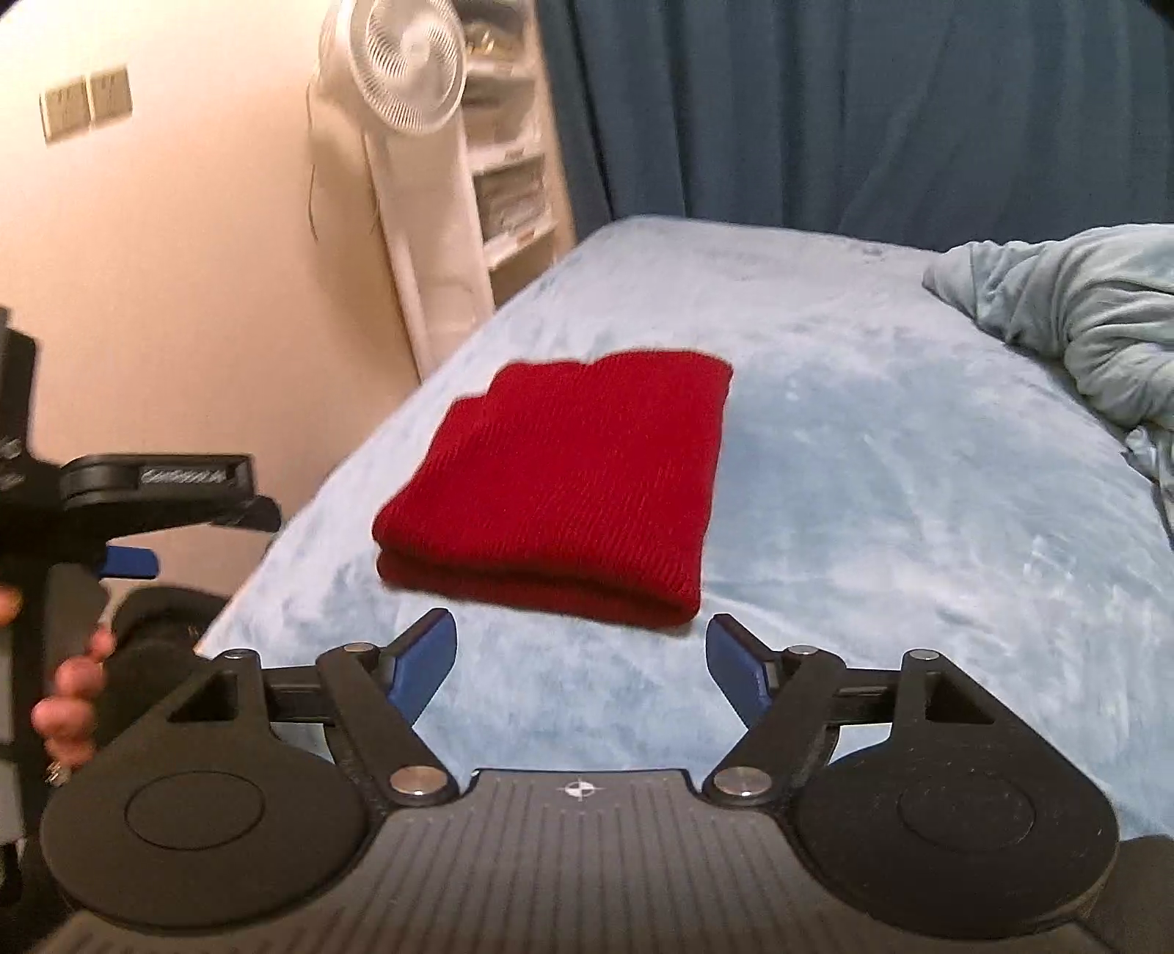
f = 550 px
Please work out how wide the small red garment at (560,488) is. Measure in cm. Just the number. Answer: 24.0
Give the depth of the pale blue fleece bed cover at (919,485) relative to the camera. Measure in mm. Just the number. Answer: 484
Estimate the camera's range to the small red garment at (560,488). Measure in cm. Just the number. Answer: 41.5
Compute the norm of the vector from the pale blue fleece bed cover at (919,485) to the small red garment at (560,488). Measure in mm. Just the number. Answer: 360
